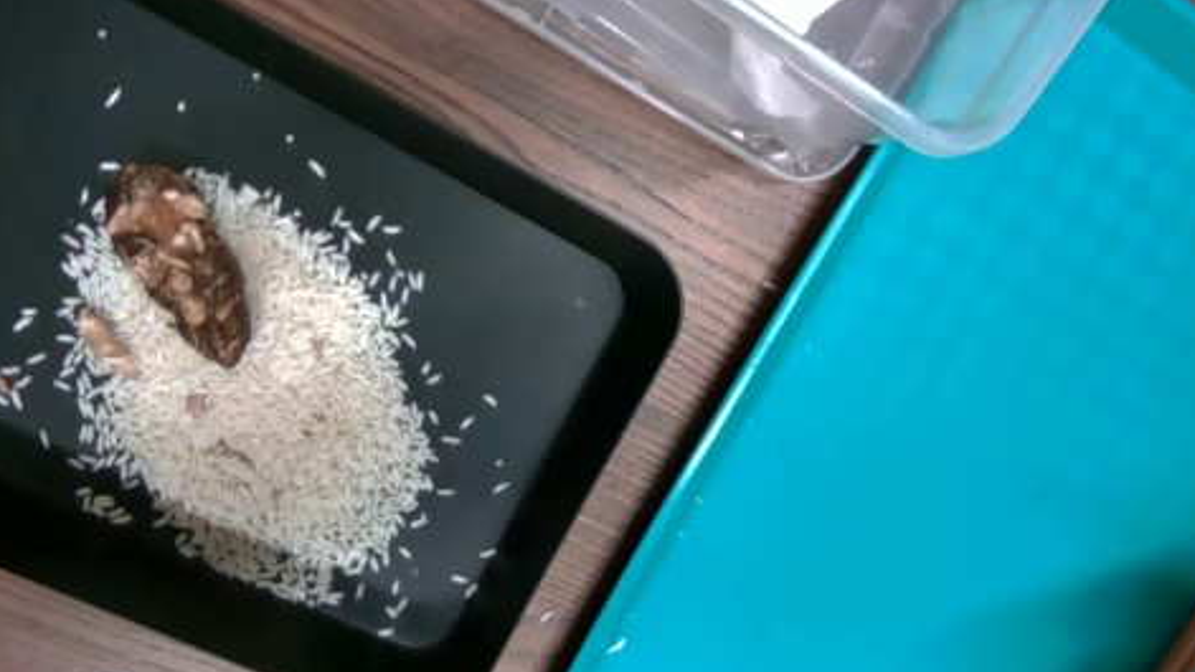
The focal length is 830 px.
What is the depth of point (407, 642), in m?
0.318
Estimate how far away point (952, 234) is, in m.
0.312
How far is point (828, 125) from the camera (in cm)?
28.1
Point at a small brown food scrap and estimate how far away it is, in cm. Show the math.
Position in the image: (171, 247)
Endpoints: (126, 165), (237, 362)
Span in pixels = √((237 - 126)² + (362 - 165)²) = 226 px
Actual span ≈ 7.1 cm
Distance = focal length × actual span / span in pixels = 830 × 7.1 / 226 = 26.1 cm
